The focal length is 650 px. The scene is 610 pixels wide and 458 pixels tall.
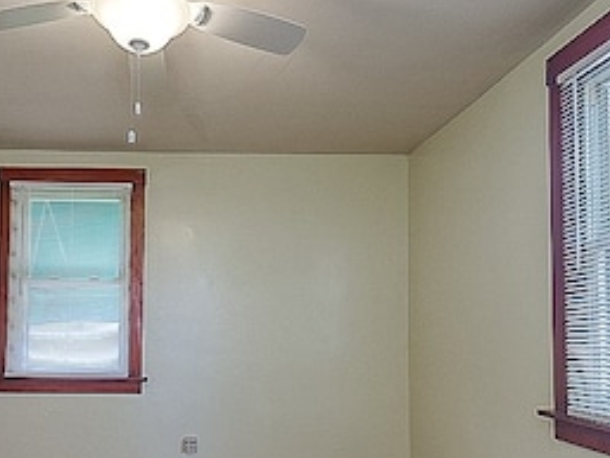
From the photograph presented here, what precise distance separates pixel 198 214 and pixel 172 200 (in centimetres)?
21

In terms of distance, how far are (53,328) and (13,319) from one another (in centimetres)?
28

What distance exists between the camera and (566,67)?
286cm

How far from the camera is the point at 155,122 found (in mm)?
3857

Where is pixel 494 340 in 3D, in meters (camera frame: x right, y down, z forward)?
(0.91, 0.57, 3.36)

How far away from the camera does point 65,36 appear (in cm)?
273

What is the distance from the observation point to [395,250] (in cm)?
467

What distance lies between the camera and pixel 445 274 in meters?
4.02

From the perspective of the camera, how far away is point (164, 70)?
313 centimetres

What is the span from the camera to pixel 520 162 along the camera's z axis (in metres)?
3.22

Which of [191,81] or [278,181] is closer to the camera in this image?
[191,81]

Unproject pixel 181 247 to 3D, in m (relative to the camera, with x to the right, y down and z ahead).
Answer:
(-0.88, 0.14, 4.43)

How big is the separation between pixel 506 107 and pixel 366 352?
188 cm

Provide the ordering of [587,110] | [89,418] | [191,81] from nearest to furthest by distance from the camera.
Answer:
[587,110] → [191,81] → [89,418]

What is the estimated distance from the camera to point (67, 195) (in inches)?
173

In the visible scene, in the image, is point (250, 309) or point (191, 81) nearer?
point (191, 81)

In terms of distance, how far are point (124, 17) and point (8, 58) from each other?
1.18m

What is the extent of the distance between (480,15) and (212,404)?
280cm

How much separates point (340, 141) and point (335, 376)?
1568mm

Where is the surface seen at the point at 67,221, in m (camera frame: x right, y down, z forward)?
(-1.68, -0.05, 4.37)

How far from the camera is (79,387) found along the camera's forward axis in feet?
13.5

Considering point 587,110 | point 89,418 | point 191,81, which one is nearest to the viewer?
point 587,110

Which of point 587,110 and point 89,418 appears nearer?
point 587,110
